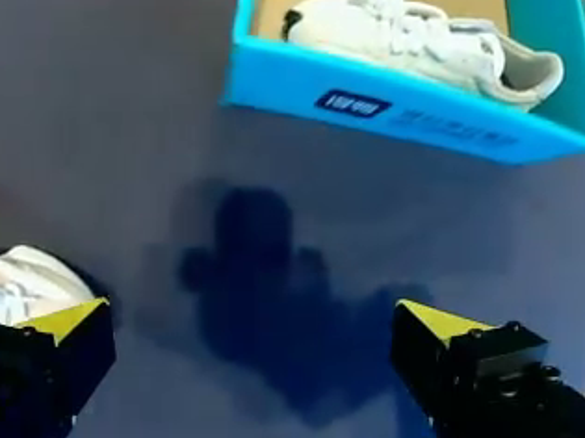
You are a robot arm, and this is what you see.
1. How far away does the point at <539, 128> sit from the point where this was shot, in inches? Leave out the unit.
11.5
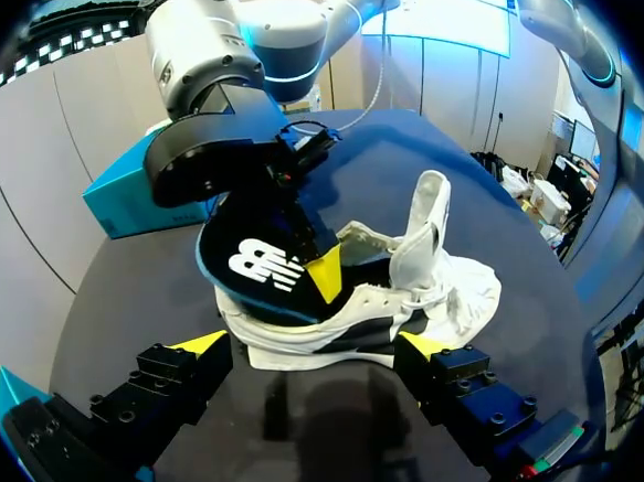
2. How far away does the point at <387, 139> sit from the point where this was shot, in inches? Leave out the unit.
23.5
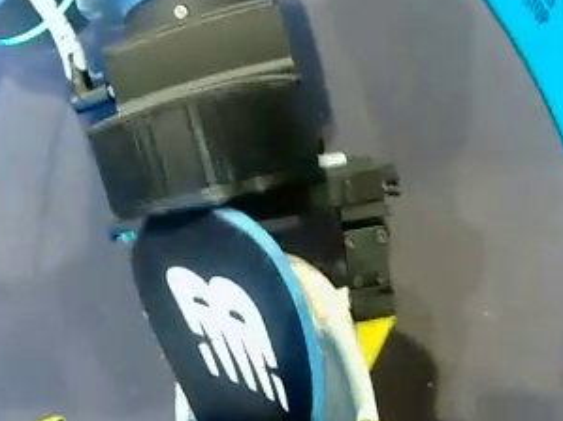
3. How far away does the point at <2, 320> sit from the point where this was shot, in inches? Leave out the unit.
11.3
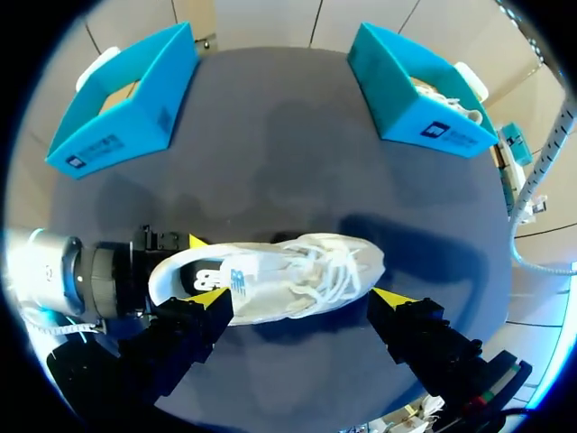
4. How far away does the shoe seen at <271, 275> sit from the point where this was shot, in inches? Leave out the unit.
6.8
